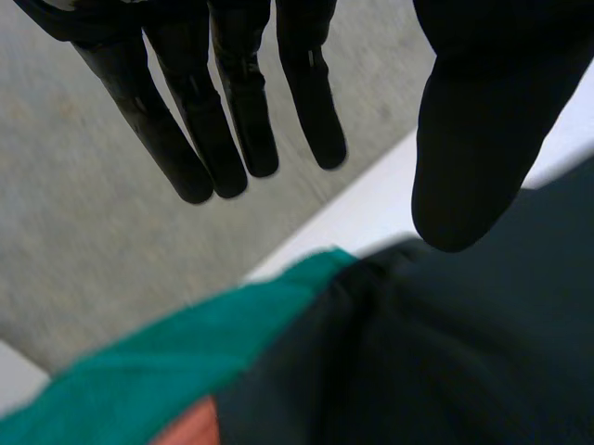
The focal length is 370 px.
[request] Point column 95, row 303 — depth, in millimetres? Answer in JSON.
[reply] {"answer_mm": 652}
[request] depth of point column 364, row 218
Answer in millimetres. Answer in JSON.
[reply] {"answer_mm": 624}
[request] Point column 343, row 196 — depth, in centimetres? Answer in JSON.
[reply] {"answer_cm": 74.3}
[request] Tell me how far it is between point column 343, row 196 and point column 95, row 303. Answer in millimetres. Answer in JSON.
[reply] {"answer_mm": 509}
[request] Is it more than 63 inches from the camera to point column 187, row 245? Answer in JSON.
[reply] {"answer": false}
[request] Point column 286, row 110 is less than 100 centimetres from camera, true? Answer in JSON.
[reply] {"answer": true}
